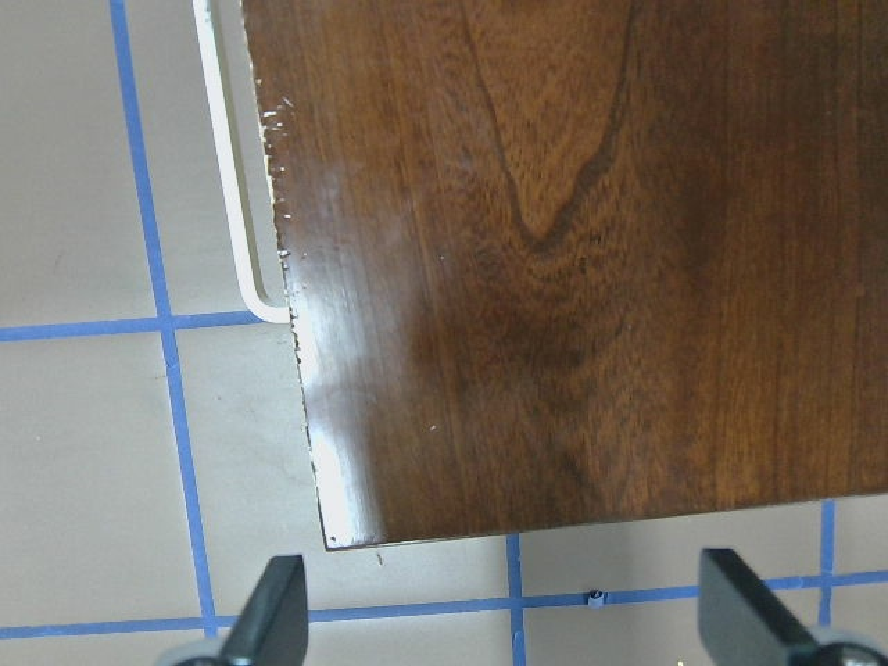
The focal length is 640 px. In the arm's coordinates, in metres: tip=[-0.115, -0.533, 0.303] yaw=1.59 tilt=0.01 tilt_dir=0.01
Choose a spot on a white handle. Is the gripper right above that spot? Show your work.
White handle: pixel (254, 294)
Where the gripper would land: (480, 447)
Error right in the picture ~ -0.104 m
Error up in the picture ~ 0.060 m
Picture right, in the arm's axes = (cos(yaw), sin(yaw)) = (cos(1.59), sin(1.59)) = (-0.019, 1.000)
Picture up, in the arm's axes = (-sin(yaw), cos(yaw)) = (-1.000, -0.019)
Move = error right * picture right + error up * picture up = -0.104 * (-0.019, 1.000) + 0.060 * (-1.000, -0.019) = (-0.058, -0.105) m
New position = tip + move = (-0.115, -0.533) + (-0.058, -0.105) = (-0.173, -0.638) m
Distance to move = sqrt((-0.058)**2 + (-0.105)**2) = 0.120 m
Lined up (within 0.02 m)? 0.120 >= 0.02, so no
